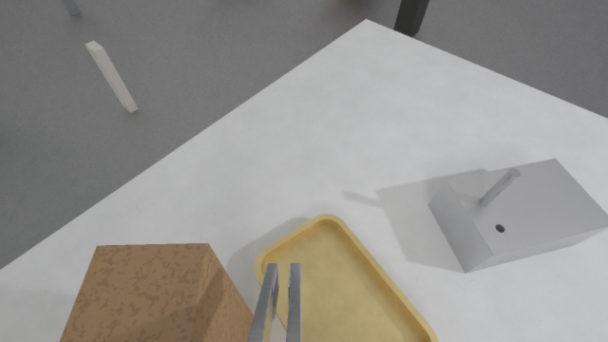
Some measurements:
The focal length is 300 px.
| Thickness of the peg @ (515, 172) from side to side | 0.4 inches |
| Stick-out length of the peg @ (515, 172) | 2.4 inches |
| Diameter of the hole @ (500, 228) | 0.4 inches |
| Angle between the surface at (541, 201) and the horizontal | 0 deg |
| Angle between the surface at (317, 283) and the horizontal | 0 deg |
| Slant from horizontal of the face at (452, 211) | 90 deg |
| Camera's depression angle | 54 deg |
